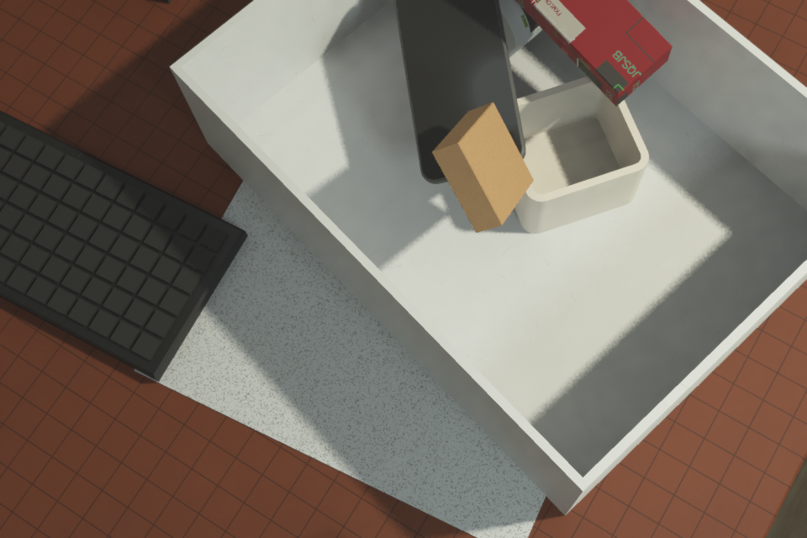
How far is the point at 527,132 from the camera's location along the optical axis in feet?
2.738

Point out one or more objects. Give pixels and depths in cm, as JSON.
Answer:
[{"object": "box", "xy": [483, 167], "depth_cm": 71.0}]

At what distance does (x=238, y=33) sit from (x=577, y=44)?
24.0cm

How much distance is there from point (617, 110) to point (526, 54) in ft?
0.379

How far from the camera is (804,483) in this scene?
1.380 m

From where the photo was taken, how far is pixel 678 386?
0.656 m

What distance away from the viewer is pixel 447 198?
833 mm

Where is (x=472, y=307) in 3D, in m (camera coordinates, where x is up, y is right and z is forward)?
(-0.029, 0.051, 0.802)

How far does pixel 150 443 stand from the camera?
78.3 cm

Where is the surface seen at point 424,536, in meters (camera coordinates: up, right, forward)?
(-0.187, 0.015, 0.751)

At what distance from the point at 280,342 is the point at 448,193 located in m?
0.173

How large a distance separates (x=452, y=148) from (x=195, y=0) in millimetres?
332

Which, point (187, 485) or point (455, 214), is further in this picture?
point (455, 214)

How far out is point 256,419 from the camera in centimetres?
78.4

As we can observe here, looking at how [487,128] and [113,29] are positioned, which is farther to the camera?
[113,29]

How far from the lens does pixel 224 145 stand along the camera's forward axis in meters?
0.805

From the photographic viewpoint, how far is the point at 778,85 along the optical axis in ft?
2.400
